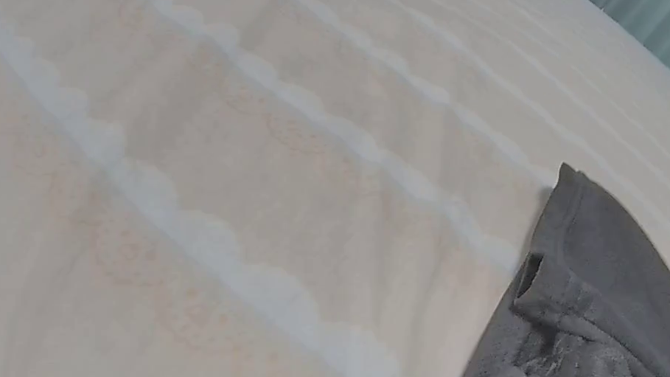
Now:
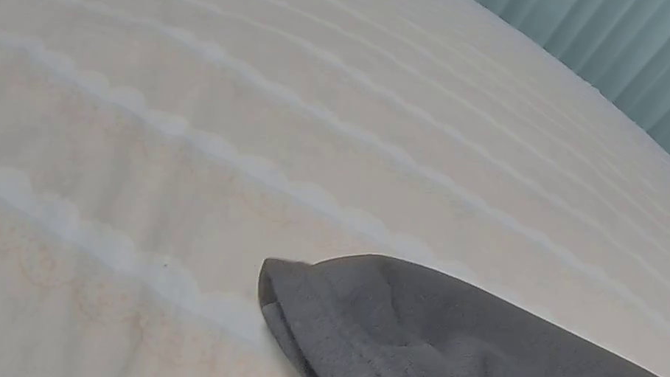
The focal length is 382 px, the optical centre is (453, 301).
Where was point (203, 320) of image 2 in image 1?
[487, 255]
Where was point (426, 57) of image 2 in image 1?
[603, 79]
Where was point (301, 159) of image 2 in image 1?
[536, 148]
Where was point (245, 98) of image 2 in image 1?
[484, 86]
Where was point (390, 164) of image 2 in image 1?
[597, 168]
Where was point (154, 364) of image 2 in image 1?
[454, 279]
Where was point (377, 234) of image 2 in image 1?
hidden
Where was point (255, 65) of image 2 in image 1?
[484, 59]
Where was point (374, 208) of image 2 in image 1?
hidden
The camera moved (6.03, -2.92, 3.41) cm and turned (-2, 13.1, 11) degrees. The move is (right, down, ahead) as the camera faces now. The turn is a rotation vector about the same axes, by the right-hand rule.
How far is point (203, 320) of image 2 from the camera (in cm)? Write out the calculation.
Same point in image 1: (487, 255)
Lens distortion: too large to triangulate
Depth: about 11.7 cm
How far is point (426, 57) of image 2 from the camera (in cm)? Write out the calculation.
Same point in image 1: (603, 79)
Lens distortion: too large to triangulate
Depth: about 37.6 cm
